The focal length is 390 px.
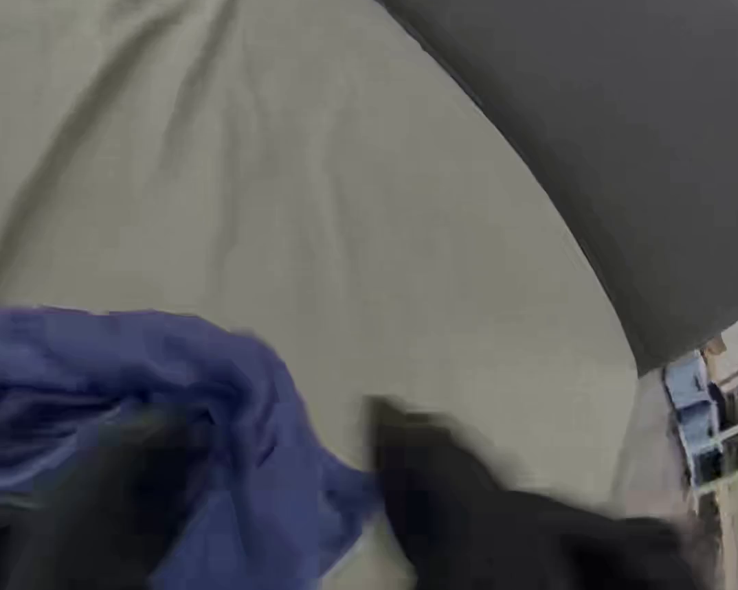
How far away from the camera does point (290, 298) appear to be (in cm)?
22.0

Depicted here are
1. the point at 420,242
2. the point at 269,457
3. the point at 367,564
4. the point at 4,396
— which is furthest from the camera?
the point at 420,242

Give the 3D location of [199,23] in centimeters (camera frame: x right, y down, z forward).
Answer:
(-14.9, -25.4, 28.0)

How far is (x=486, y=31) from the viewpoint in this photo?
55.2 centimetres

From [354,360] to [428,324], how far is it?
2.97 inches

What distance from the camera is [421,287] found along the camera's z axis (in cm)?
29.7

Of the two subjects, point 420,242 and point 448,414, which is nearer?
point 448,414

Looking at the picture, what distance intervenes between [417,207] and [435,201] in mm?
34

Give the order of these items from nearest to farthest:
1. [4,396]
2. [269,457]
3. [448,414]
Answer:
[4,396], [269,457], [448,414]

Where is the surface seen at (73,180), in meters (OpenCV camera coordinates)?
(-0.154, -0.057, 0.158)

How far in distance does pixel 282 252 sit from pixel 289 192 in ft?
0.167

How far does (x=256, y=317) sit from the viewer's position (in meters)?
0.201

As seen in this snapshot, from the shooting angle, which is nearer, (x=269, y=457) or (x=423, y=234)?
(x=269, y=457)

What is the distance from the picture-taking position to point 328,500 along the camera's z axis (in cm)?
16.4

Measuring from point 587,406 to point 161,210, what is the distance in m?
0.447

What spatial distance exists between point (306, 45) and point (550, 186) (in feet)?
1.429

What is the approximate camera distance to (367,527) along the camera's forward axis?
18.3 centimetres

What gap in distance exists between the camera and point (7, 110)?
0.457 feet

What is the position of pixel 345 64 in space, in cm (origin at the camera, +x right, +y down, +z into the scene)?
(-1.7, -26.8, 40.6)

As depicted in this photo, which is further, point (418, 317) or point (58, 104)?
point (418, 317)

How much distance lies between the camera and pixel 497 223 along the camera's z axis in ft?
1.424

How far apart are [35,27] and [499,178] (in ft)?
1.771

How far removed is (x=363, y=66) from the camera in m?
0.434
